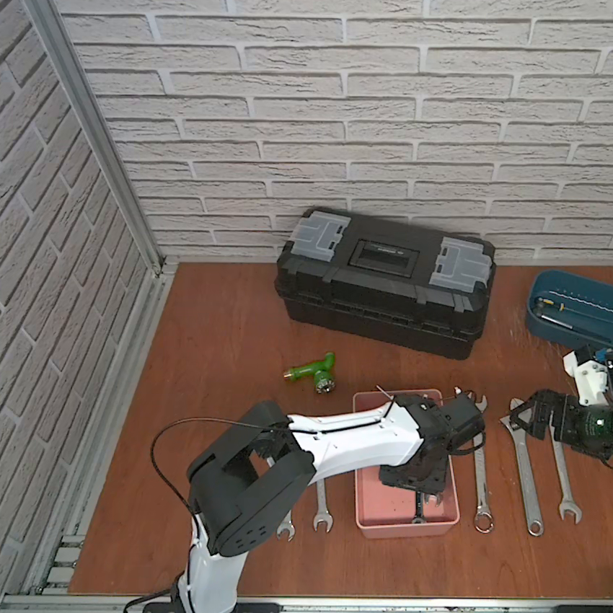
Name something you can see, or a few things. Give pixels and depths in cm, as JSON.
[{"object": "black plastic toolbox", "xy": [341, 273], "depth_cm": 97.2}]
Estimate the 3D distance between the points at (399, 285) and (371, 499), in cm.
37.5
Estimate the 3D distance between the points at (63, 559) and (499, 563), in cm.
70.0
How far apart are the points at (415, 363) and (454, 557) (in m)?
0.371
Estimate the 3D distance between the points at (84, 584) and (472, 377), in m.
0.741
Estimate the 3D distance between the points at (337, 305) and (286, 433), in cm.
50.5
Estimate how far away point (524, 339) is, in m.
1.096
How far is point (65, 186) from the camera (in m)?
0.919
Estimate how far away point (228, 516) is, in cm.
48.3
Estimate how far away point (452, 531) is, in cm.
84.1
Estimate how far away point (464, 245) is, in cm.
101.2
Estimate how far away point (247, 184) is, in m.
1.108
